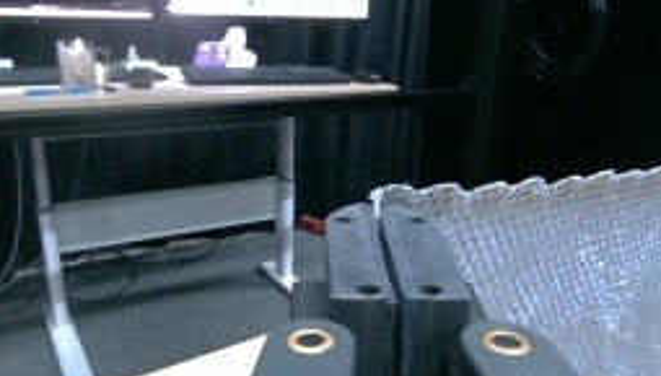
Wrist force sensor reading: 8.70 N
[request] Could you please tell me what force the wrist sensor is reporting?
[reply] The wrist force sensor reads 8.70 N.
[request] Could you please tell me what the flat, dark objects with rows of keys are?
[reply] Computer keyboards
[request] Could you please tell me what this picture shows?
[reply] A dark gripper is in front of a sheet of silvery, textured material, with a computer desk in the background.
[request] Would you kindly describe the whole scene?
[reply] In the foreground, a dark gripper with its jaws close together is next to a silvery, quilted-looking sheet with a wavy edge. Behind it, a desk with pale metal legs holds screens, keyboards and a few small items. Dark curtains hang in the background, and cables lie on the grey floor.
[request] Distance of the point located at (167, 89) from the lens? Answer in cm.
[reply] 127 cm, roughly.
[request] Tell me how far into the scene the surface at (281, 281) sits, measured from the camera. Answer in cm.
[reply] The camera is 192 cm from the surface at (281, 281).
